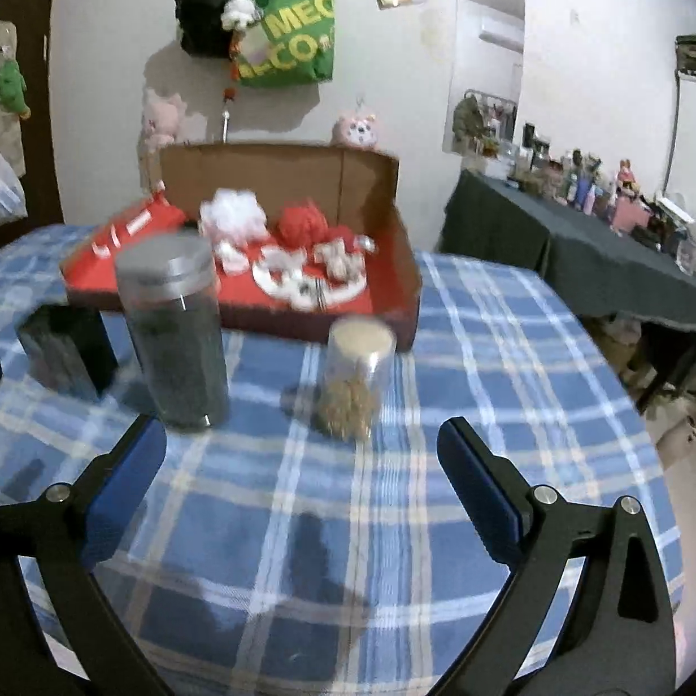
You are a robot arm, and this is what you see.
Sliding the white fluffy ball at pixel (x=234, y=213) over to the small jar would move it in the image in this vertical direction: down.
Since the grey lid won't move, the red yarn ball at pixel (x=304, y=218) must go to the left in the image to meet it.
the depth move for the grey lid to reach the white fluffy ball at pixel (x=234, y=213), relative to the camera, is farther
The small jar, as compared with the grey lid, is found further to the right in the image.
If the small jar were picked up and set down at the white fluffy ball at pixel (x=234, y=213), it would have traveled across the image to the left.
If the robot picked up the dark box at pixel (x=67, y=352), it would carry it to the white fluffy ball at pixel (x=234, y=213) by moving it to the right in the frame.
